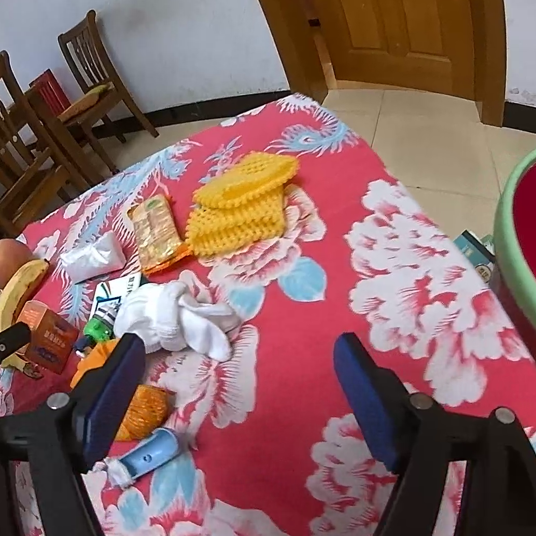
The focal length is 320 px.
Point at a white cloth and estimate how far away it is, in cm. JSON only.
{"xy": [160, 312], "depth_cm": 19.1}
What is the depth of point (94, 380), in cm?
8.4
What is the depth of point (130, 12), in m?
1.225
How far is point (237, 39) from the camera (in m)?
1.214
